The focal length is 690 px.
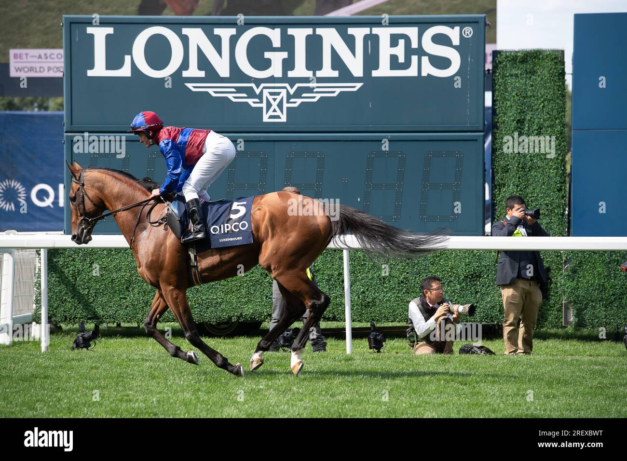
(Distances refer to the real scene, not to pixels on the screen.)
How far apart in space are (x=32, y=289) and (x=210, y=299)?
203 cm

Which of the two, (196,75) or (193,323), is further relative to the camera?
(196,75)

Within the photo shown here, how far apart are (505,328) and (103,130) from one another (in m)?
4.47

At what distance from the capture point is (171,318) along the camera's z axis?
23.9 ft

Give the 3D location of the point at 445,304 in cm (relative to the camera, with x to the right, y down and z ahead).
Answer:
(114, 64, 595)

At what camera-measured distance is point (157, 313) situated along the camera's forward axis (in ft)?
16.5

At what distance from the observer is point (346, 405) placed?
3883mm

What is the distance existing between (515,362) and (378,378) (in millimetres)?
1363

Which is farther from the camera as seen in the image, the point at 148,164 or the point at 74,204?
the point at 148,164

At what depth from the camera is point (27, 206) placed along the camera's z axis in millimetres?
16453

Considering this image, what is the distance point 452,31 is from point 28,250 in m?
5.27

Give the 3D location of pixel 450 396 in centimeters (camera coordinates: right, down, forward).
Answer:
(83, 101, 417)

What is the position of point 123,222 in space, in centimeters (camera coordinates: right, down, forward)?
(-139, -6, 502)

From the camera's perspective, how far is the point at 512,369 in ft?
16.9

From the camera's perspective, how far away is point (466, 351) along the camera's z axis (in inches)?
245

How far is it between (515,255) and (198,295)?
326 cm

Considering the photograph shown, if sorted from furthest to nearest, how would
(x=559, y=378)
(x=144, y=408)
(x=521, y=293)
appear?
1. (x=521, y=293)
2. (x=559, y=378)
3. (x=144, y=408)

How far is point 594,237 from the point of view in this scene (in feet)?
22.7

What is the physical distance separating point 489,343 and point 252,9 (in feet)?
68.1

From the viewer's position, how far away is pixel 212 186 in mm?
7246

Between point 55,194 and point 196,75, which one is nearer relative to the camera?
point 196,75

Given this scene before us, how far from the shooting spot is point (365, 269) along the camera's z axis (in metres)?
7.29

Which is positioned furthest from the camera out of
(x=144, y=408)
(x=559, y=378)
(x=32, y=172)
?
(x=32, y=172)
